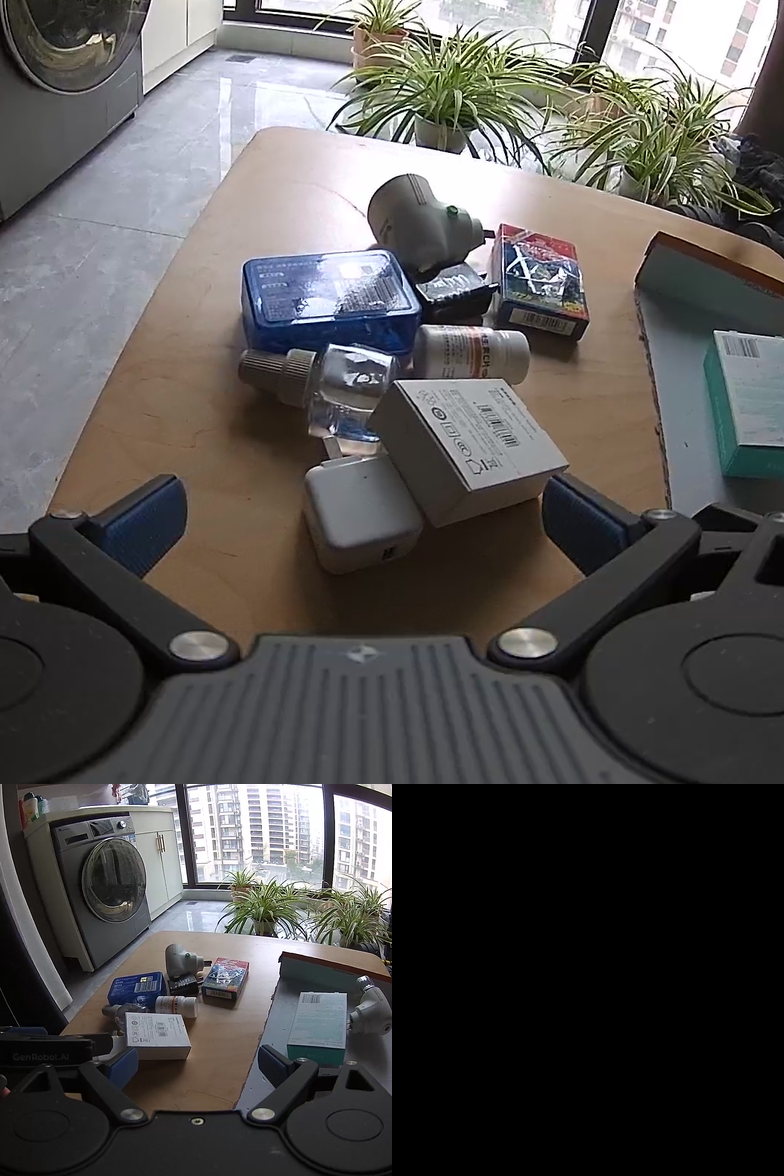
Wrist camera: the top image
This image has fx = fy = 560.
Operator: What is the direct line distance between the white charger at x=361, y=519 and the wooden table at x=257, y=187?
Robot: The straight-line distance between the white charger at x=361, y=519 and the wooden table at x=257, y=187 is 28.8cm.
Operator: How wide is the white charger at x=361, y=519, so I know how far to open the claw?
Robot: Side to side, the width of the white charger at x=361, y=519 is about 4.2cm.
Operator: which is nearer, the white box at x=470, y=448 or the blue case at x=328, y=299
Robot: The white box at x=470, y=448 and the blue case at x=328, y=299 differ in depth, and the closer of them is the white box.
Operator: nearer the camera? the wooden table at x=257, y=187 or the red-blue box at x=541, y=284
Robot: Of the red-blue box at x=541, y=284 and the wooden table at x=257, y=187, the one nearer the lens is the red-blue box.
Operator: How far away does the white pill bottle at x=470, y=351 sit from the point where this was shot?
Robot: The white pill bottle at x=470, y=351 sits 27.1cm from the camera.
